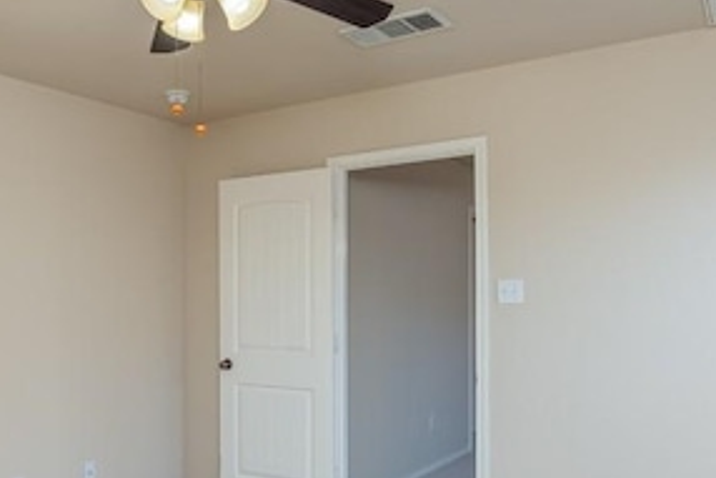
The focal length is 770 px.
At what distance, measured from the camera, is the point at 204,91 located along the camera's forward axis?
4126 millimetres

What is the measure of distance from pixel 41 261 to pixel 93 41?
1.23 m

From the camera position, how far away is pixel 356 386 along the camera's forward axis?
16.0ft

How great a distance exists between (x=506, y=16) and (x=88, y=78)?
2.00 meters

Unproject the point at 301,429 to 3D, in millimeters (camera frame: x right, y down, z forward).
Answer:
(-333, 1088, 4332)

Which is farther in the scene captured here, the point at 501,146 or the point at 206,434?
the point at 206,434

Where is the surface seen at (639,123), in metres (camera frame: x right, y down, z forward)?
(1.19, -0.49, 3.64)

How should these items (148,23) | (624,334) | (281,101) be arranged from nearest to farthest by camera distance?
(148,23)
(624,334)
(281,101)

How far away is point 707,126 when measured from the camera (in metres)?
3.51

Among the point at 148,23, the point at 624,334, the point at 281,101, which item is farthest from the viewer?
the point at 281,101

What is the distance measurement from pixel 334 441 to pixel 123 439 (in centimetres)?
123

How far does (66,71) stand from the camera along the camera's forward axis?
363 centimetres

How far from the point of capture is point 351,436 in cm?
475

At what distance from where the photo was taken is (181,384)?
4.77m

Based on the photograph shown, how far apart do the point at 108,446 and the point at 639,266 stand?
2875 millimetres

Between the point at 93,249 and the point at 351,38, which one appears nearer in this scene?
the point at 351,38

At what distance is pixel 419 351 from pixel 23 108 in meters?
3.32

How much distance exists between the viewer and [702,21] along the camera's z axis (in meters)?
3.42

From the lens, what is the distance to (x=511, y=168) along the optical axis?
12.8ft

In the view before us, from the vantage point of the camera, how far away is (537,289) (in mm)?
3809

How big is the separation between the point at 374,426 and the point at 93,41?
120 inches

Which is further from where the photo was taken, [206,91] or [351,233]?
[351,233]

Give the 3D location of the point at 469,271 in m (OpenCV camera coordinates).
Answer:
(0.90, 0.29, 6.81)
